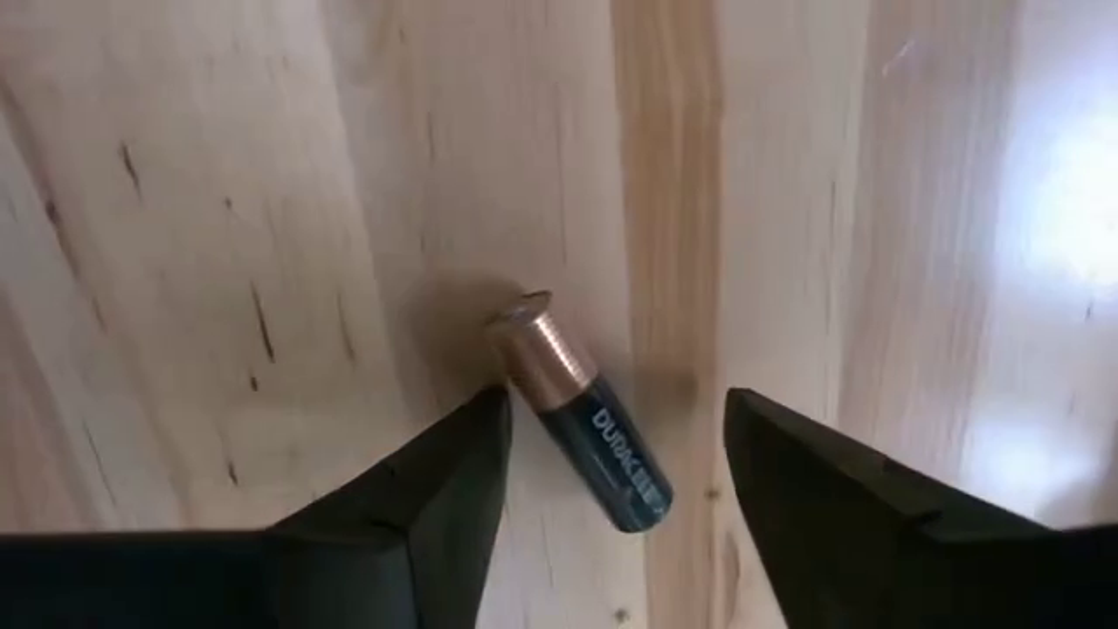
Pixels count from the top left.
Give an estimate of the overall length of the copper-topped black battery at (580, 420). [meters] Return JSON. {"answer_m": 0.045}
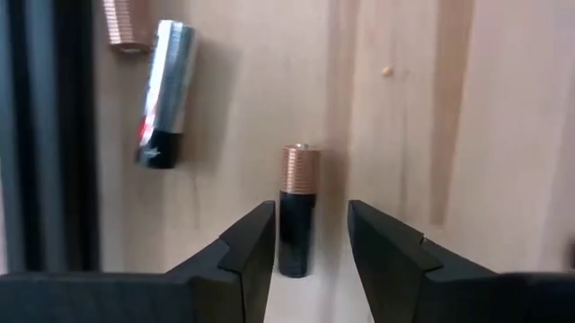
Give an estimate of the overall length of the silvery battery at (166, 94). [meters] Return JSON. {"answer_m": 0.049}
